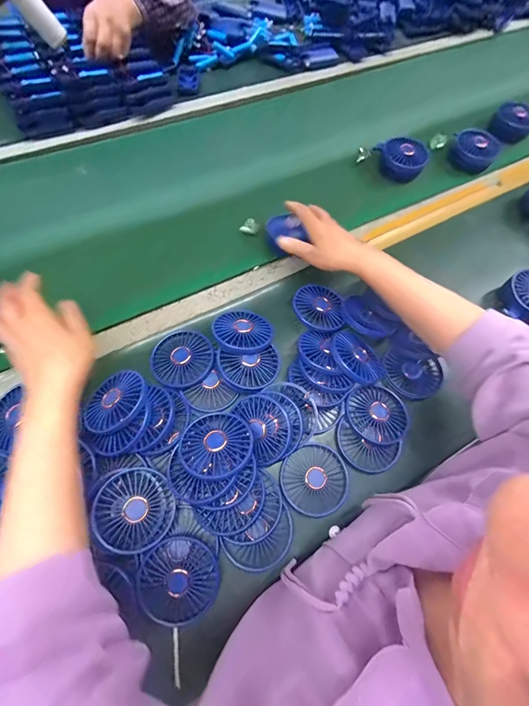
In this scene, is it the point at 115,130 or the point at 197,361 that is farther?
the point at 115,130

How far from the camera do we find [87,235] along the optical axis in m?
0.673

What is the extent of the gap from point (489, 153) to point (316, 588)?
792 millimetres

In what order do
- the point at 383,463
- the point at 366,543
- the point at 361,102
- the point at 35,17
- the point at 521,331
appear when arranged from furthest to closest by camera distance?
the point at 361,102 > the point at 35,17 > the point at 383,463 > the point at 521,331 > the point at 366,543

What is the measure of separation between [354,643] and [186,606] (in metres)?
0.236

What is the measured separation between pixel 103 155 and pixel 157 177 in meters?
0.099

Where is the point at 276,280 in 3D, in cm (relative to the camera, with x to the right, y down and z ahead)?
(2.0, -11.9, 54.2)

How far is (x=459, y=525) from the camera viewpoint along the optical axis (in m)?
0.203

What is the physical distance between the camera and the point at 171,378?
451 mm

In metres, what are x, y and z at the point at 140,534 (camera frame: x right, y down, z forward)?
(-0.140, 0.205, 0.374)

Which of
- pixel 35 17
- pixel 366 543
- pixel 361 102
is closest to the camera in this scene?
pixel 366 543

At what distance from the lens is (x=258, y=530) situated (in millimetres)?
397

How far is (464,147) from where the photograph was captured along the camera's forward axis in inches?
25.64

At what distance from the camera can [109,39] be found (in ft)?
1.935

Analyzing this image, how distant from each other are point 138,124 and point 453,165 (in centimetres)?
62.9

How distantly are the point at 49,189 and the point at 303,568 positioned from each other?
74.4 centimetres

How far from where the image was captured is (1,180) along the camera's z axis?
0.593m

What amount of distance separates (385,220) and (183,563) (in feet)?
2.049

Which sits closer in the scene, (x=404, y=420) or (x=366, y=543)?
(x=366, y=543)

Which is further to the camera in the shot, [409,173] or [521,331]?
[409,173]

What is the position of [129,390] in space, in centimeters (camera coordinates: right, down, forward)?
(-17.2, 4.8, 42.4)

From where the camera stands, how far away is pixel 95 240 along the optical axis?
679mm

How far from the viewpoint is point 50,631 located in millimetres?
230
